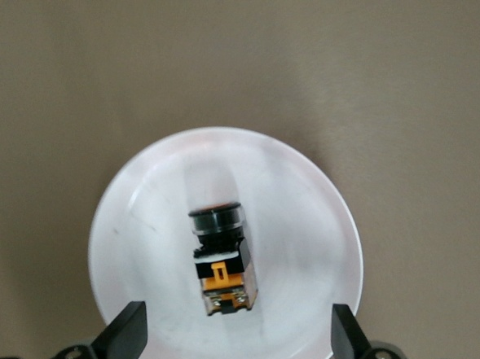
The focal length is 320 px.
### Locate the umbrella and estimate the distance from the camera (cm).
I can't spot any umbrella.

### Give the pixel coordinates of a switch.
x=222, y=259

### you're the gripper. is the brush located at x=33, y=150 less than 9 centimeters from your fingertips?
No brush in view, so I can't say.

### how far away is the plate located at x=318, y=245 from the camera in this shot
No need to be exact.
~21 centimeters

